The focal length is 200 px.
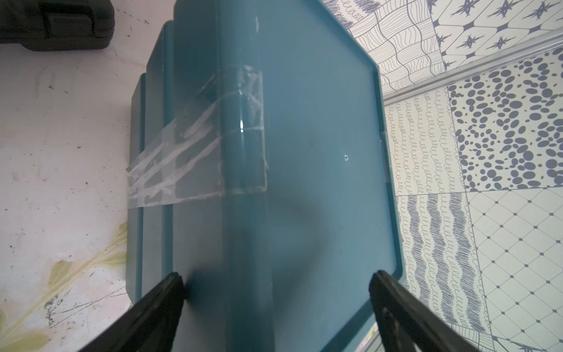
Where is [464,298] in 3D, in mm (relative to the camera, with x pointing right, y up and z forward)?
(536, -341, 565)

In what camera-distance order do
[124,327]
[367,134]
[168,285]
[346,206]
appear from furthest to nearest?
[367,134] > [346,206] > [168,285] > [124,327]

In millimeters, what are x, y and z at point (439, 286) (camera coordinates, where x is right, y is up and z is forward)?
(499, -331, 605)

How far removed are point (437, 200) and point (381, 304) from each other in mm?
710

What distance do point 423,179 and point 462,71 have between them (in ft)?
1.056

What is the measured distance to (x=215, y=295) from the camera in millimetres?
73

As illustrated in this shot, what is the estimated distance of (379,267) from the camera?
0.158 meters

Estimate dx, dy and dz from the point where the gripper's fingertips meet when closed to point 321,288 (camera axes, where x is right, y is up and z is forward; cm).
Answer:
(2.3, -0.7, 0.8)

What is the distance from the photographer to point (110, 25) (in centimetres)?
19.9

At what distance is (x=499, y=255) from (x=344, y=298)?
0.697 m

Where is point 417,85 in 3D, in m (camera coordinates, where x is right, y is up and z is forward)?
(0.478, 0.274, 0.676)

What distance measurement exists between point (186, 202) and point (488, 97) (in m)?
0.832

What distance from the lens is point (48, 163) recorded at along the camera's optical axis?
0.188 metres

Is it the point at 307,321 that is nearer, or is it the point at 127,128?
the point at 307,321

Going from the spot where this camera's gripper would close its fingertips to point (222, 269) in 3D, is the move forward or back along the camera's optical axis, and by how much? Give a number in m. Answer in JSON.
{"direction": "back", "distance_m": 0.025}

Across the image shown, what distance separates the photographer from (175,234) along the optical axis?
105mm

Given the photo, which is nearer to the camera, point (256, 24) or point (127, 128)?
point (256, 24)

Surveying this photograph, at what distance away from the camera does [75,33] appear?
0.184 metres

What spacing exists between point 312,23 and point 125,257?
0.277 m

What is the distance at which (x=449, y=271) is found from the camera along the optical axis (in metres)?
0.592

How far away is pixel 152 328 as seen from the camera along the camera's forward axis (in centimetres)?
7.3

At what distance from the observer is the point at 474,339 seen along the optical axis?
0.544 metres

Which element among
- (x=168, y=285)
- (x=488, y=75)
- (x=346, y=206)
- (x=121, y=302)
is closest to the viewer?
(x=168, y=285)

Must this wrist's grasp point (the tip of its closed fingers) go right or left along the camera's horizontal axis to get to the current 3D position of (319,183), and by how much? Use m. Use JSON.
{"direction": "right", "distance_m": 0.024}

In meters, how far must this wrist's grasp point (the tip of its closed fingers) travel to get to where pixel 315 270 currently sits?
0.021

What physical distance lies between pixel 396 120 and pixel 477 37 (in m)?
0.284
